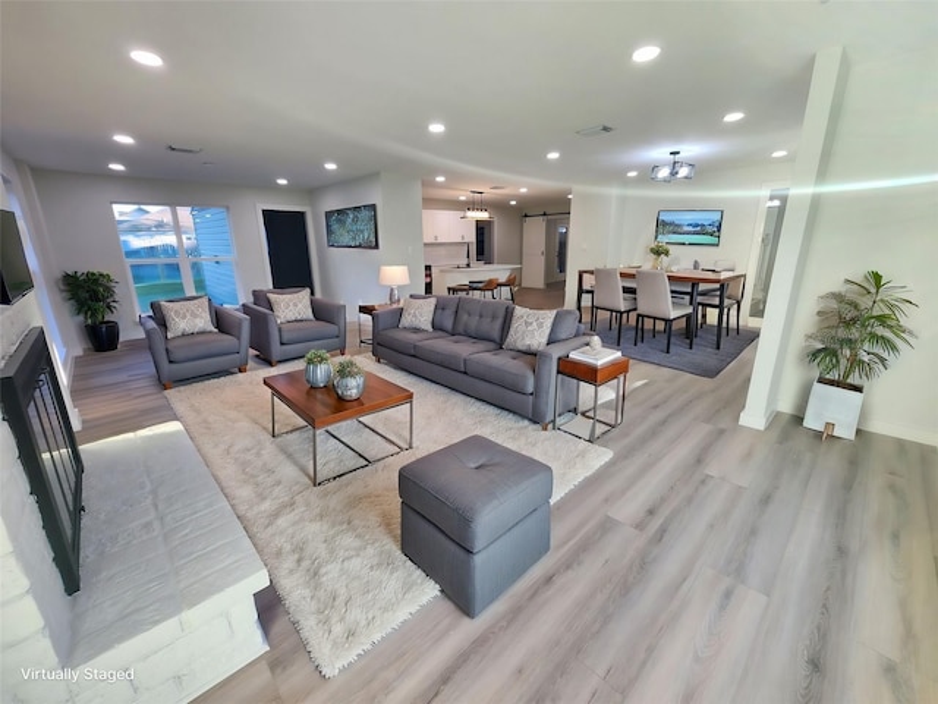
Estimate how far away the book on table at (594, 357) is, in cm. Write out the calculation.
Opposite edges: (568, 355), (621, 356)
True span ≈ 38.0 cm
Apparent span = √((621 − 568)² + (356 − 355)²) = 53 px
Focal length ≈ 390 px
Distance = focal length × true span / apparent span = 390 × 38.0 / 53 = 279.6 cm
